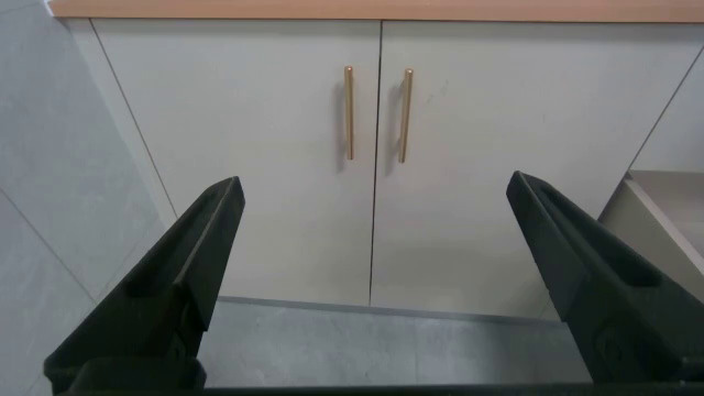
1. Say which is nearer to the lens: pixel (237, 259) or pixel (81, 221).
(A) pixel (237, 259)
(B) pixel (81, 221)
(B)
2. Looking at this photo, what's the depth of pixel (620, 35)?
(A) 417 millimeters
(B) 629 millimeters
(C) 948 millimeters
(A)
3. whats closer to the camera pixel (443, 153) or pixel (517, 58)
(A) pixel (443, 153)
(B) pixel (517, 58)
(B)
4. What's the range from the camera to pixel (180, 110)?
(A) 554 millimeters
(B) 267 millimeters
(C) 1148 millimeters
(A)
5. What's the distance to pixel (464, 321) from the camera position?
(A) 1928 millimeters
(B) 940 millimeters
(B)
